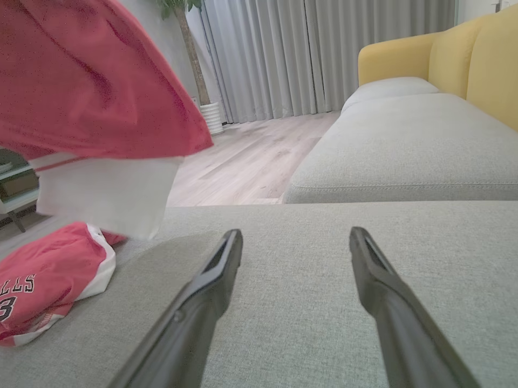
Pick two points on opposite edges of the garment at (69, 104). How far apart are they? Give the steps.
Physical size: about 16.1 cm
Edges: (23, 155), (141, 28)
Size in pixels = sqrt((141 - 23)^2 + (155 - 28)^2) = 173 px
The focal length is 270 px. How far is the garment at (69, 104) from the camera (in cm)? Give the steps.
Distance from the camera = focal length * physical size / size in pixels = 270 * 16.1 / 173 = 25.1 cm
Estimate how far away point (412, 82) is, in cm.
181.3
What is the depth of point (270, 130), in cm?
301.5
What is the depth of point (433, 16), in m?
2.69
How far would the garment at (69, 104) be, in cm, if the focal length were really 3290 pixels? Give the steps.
Distance from the camera = focal length * physical size / size in pixels = 3290 * 16.1 / 173 = 306.2 cm
